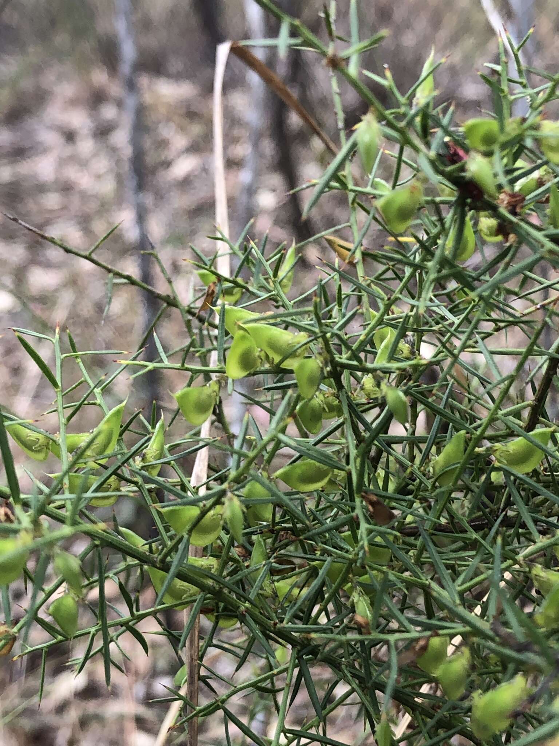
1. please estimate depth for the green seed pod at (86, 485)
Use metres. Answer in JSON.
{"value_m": 0.176}
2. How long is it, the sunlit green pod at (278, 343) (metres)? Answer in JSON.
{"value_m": 0.013}
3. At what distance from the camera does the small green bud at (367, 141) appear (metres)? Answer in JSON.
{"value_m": 0.155}
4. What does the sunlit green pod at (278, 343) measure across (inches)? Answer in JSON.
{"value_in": 0.3}
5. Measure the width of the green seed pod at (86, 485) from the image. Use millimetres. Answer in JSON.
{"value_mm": 7}
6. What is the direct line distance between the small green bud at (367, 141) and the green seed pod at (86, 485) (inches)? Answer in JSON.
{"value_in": 3.4}
